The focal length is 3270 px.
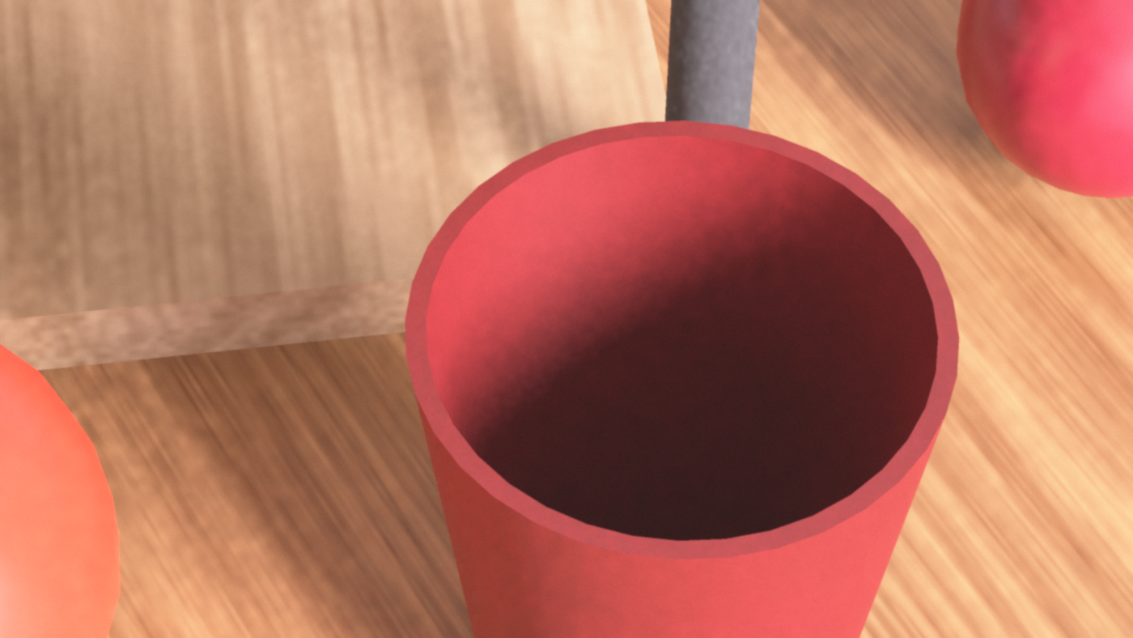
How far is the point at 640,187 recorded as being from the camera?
492 millimetres

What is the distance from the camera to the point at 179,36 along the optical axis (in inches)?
24.08

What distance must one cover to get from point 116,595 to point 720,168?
4.59 inches

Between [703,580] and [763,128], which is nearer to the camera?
[703,580]

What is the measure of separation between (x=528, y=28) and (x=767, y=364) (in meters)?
0.124

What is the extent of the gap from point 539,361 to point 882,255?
0.061m

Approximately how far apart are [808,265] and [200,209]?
13.8 centimetres

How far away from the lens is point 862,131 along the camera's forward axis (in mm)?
619

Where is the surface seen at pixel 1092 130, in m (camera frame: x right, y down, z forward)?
(0.093, -0.033, 0.574)

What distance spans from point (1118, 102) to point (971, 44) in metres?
0.031

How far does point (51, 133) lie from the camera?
596 mm

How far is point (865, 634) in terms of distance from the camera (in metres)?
0.550

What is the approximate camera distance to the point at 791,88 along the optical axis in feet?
2.053

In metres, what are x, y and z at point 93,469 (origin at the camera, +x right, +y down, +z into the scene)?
(-0.073, 0.023, 0.505)

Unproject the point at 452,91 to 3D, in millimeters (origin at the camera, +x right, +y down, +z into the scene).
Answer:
(-21, -42, 604)

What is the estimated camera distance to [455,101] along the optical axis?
1.976 feet

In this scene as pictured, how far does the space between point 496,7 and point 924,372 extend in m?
0.174

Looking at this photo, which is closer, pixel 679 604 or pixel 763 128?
pixel 679 604

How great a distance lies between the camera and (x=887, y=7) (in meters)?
0.639

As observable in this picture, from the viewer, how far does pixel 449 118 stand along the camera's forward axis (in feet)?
1.967
